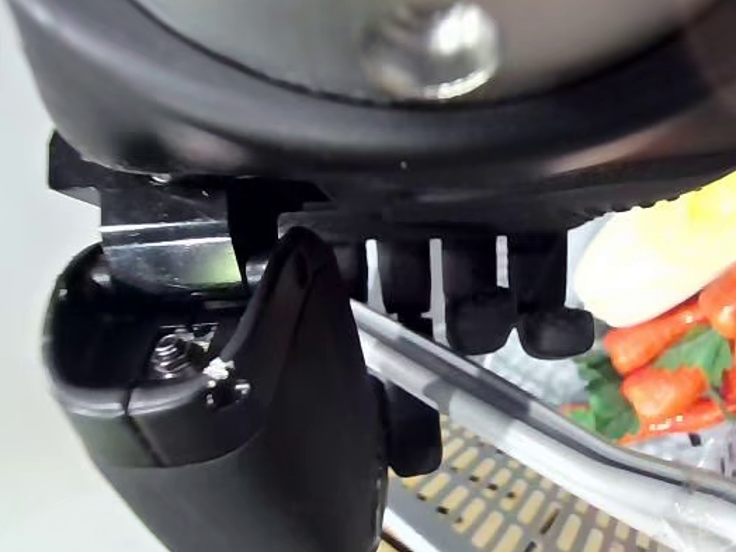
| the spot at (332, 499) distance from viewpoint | 6.9 centimetres |
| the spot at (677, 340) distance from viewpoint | 22.8 centimetres |
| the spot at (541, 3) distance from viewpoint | 4.1 centimetres |
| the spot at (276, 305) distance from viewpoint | 5.7 centimetres |
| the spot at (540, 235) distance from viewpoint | 11.5 centimetres |
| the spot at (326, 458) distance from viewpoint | 6.7 centimetres |
